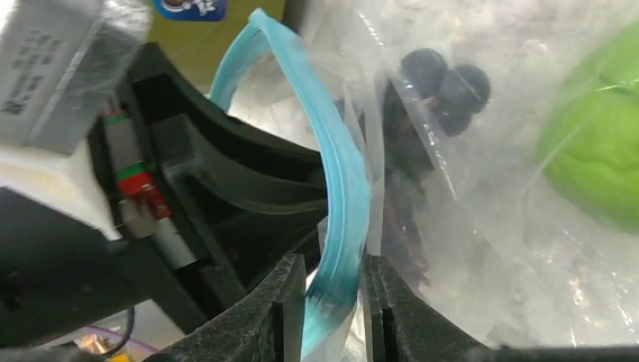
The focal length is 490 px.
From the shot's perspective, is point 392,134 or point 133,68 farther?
point 392,134

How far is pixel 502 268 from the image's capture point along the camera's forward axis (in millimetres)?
233

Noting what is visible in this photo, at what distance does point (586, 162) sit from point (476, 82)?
0.068 meters

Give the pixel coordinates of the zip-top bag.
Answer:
(338, 211)

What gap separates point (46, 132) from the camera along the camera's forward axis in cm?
10.7

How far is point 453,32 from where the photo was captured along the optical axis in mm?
236

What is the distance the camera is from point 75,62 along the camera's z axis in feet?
0.326

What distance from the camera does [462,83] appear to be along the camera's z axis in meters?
0.236

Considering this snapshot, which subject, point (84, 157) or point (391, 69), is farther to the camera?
point (391, 69)

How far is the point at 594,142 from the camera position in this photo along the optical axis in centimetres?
17.9

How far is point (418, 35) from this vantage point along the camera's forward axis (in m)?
0.253

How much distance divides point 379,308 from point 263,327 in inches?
0.93

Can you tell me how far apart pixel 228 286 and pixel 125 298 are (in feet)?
0.112

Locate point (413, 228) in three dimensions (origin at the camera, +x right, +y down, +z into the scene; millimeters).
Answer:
(55, 28, 278)

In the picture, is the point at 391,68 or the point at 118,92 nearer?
the point at 118,92

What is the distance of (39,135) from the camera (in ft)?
0.351

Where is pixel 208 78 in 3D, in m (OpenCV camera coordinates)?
(-0.065, -0.061, 0.298)

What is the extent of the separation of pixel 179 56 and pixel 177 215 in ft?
0.502
